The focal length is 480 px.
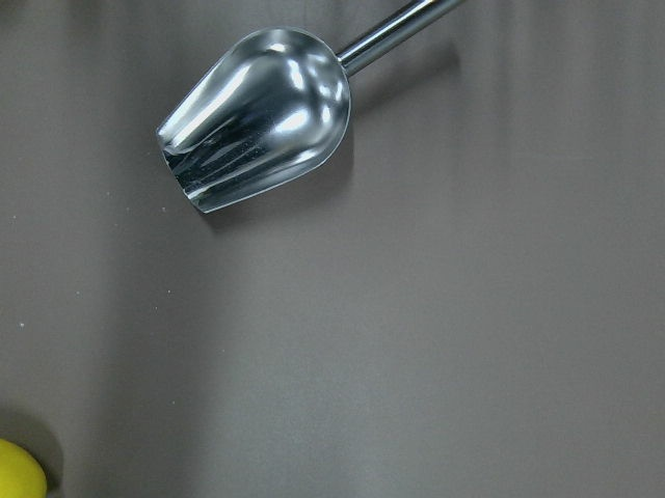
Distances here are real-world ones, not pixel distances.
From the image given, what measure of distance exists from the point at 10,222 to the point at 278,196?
20.8 centimetres

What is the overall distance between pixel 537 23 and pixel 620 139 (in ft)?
0.353

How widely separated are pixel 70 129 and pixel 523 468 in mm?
438

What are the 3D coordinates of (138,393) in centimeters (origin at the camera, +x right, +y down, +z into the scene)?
(-15.3, 11.5, 37.6)

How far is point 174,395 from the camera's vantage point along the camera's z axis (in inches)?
14.79

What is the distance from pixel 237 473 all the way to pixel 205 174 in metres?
0.234

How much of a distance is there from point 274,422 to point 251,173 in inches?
7.63

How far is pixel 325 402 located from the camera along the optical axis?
0.375 m

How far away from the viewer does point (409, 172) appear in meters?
0.365

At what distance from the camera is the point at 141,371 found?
375 millimetres

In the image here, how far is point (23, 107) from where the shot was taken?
36.4 centimetres

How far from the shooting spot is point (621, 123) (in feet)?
1.186

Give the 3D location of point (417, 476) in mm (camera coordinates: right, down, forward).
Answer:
(66, 181, 378)

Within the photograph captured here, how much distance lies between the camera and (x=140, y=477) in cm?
38.0

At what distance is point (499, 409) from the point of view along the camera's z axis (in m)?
0.374

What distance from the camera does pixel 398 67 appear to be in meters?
0.360

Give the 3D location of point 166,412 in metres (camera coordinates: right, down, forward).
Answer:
(-0.131, 0.130, 0.377)

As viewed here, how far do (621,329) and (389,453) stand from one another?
205mm
